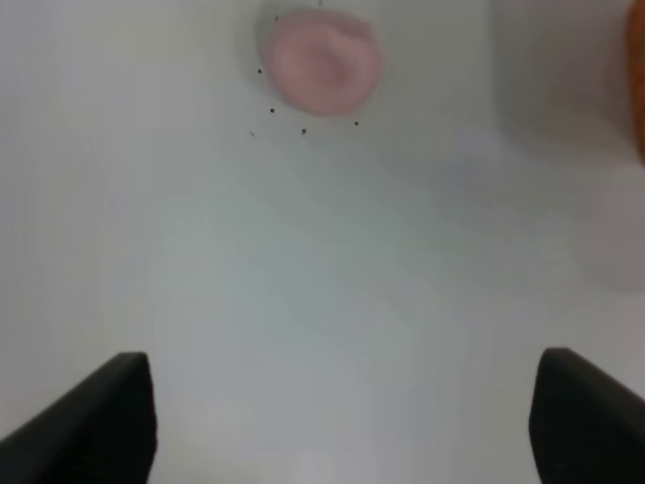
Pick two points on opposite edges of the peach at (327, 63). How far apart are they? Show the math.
Physical size ≈ 7.8 cm
Edges: (265, 40), (377, 81)
Size in the image = √((377 − 265)² + (81 − 40)²) = 119 px
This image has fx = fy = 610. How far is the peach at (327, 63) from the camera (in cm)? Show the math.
Distance from the camera = focal length × physical size / size in the image = 610 × 7.8 / 119 = 40.0 cm
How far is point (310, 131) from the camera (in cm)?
40.0
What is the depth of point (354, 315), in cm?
39.1
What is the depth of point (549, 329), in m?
0.403
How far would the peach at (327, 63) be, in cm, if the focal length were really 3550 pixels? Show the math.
Distance from the camera = focal length × physical size / size in the image = 3550 × 7.8 / 119 = 232.7 cm
